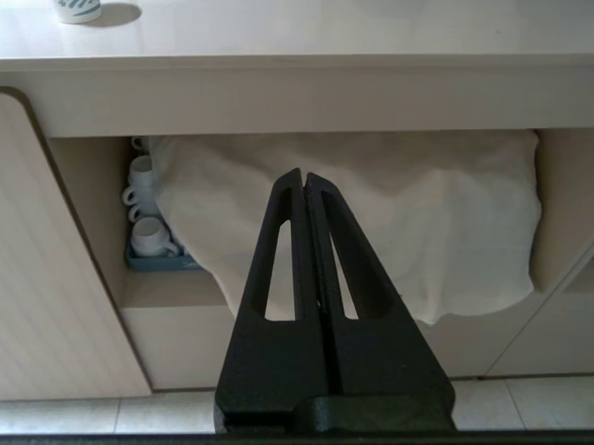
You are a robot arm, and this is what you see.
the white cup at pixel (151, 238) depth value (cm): 83.3
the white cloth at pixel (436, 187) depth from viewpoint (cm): 76.8
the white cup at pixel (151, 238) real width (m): 0.074
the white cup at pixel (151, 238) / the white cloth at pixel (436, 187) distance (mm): 521
